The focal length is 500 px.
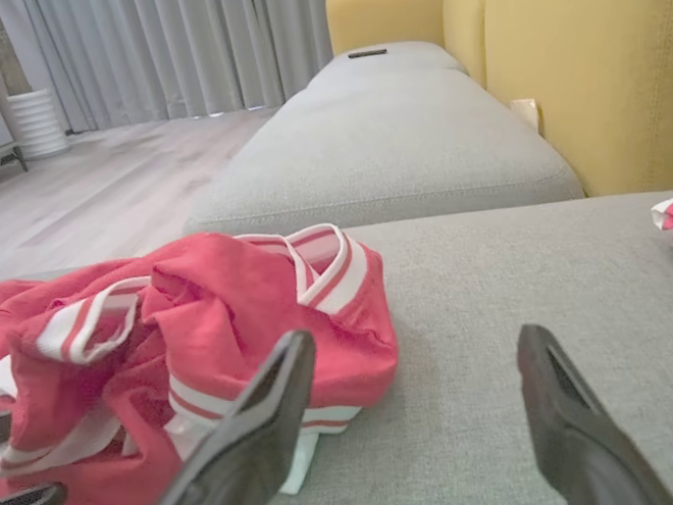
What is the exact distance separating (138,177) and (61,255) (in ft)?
2.90

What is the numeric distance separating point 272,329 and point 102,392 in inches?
2.73

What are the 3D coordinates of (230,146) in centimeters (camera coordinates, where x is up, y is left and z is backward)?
(54.8, 53.9, -279.8)

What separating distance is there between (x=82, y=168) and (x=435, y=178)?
2688 mm

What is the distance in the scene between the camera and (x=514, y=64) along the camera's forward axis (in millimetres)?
1126

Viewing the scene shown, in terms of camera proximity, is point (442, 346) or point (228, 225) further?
point (228, 225)

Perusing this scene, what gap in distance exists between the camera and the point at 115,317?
0.20 m

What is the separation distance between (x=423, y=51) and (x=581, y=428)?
2.25 metres

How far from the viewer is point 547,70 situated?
864mm

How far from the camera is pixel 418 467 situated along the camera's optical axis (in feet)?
0.65

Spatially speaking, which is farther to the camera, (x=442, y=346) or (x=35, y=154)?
(x=35, y=154)

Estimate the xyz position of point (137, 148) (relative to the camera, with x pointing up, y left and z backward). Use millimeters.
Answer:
(590, 1132, -3144)

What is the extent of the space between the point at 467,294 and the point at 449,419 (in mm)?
106

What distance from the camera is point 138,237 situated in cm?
172.0

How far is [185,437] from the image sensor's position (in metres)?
0.20

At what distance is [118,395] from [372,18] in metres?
2.88

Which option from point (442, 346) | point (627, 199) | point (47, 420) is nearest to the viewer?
point (47, 420)

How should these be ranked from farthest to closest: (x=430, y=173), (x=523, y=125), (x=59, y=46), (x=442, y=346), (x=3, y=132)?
(x=59, y=46)
(x=3, y=132)
(x=523, y=125)
(x=430, y=173)
(x=442, y=346)

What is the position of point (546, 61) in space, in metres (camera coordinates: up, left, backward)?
(0.333, -0.364, -0.862)

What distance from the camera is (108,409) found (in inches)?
8.11

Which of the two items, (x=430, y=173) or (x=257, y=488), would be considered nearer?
(x=257, y=488)

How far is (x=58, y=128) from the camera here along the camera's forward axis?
3.44 m

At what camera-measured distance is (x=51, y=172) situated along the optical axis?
9.563 ft
